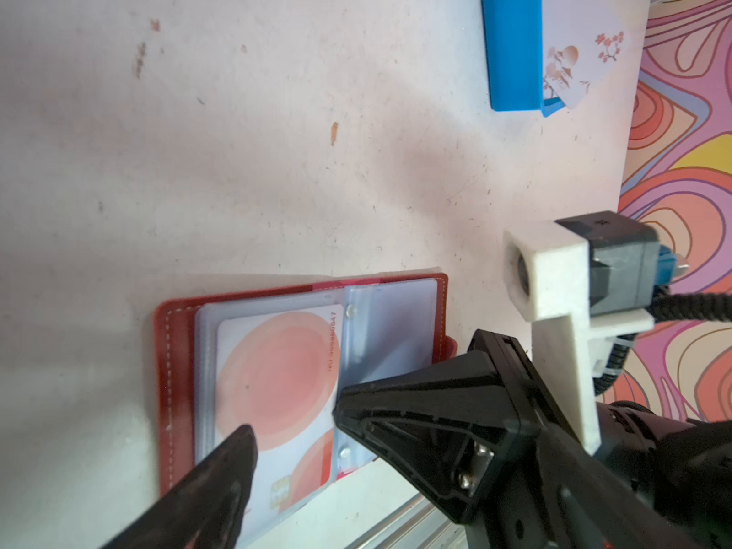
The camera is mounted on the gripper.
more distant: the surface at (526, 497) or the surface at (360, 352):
The surface at (360, 352).
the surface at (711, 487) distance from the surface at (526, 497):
2.9 inches.
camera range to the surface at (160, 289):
4.3 inches.
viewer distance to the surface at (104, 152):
3.8 inches.
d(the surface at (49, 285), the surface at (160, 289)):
1.0 inches.
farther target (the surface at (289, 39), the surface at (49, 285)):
The surface at (289, 39).
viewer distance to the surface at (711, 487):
4.4 inches.
